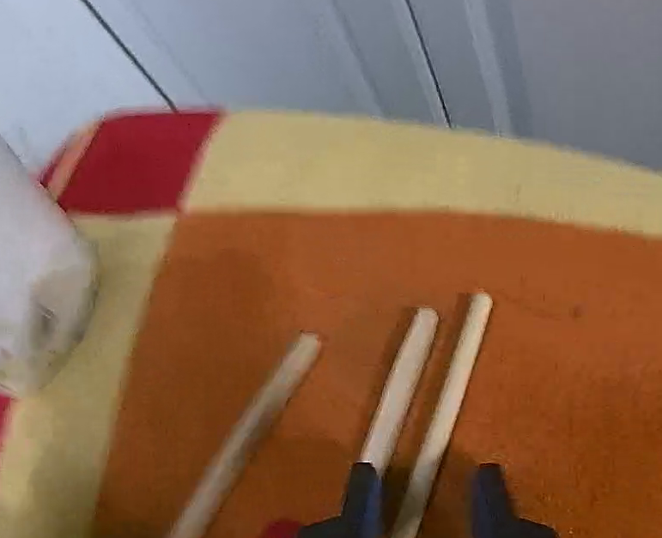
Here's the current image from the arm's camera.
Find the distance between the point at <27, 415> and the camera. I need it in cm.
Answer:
21 centimeters
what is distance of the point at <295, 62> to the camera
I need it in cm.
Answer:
62 centimeters
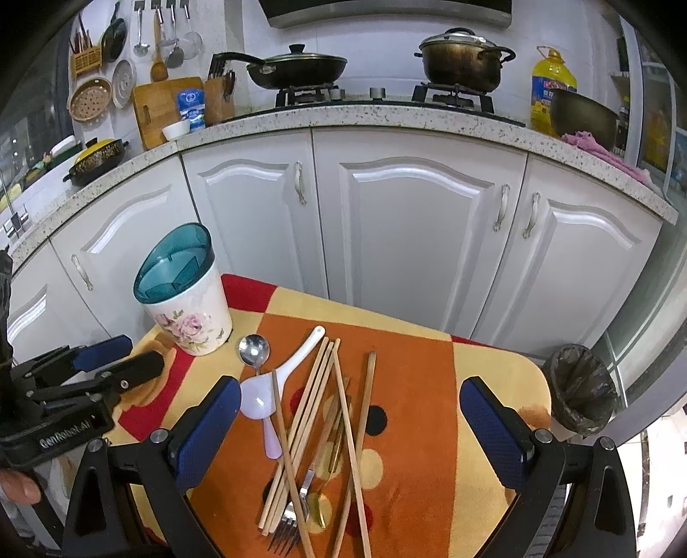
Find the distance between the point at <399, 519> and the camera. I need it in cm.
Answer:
18 centimeters
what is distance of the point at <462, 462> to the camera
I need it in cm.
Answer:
21 centimeters
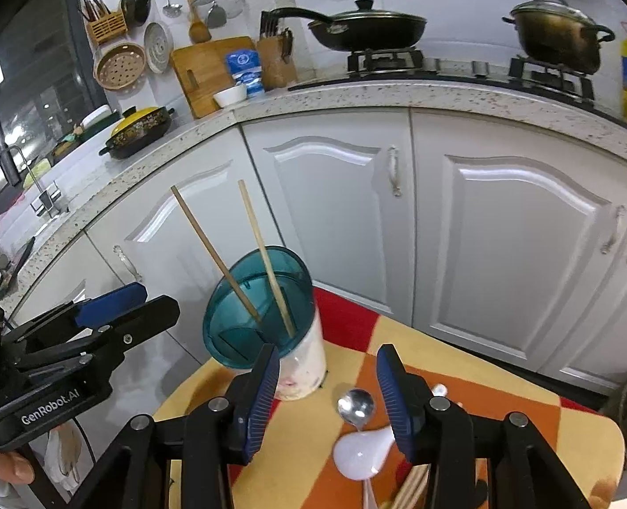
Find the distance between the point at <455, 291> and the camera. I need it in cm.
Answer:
60 centimeters
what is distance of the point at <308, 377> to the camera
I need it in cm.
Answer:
27 centimeters
